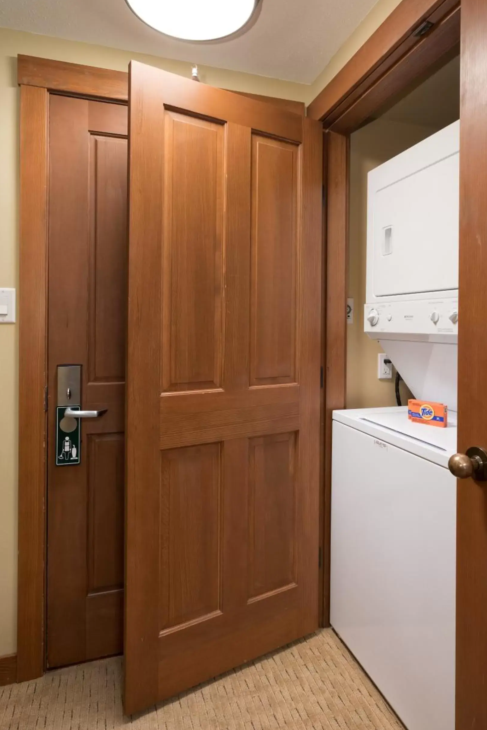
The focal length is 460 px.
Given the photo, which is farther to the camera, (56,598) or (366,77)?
(56,598)

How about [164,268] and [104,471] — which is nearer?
[164,268]

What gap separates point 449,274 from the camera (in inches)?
50.6

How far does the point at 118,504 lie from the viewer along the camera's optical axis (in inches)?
72.1

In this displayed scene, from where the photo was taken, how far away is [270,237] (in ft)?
5.52

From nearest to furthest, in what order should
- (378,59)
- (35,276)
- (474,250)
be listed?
1. (474,250)
2. (378,59)
3. (35,276)

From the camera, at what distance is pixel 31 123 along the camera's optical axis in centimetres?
158

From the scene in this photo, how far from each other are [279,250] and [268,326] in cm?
29

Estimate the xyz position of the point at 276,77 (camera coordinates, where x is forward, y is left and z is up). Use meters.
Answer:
(1.84, -0.14, 1.21)

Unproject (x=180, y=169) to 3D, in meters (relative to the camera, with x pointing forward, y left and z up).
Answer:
(1.48, 0.21, 0.65)

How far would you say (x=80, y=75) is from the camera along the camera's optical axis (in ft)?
5.28

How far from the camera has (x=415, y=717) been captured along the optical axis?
1.40 metres

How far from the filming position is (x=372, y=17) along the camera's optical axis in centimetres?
142

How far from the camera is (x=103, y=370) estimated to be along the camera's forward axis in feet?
5.81

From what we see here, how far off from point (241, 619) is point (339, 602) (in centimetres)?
42

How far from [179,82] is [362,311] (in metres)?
1.21

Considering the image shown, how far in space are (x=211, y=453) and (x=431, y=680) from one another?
90cm

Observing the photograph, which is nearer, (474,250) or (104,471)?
(474,250)

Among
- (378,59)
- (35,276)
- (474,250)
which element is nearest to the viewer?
(474,250)

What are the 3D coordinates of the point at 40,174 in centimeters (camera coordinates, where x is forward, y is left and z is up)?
(161, 73, 68)

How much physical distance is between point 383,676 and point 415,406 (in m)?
0.89

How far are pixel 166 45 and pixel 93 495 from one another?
5.62ft

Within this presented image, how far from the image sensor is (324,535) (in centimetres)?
192
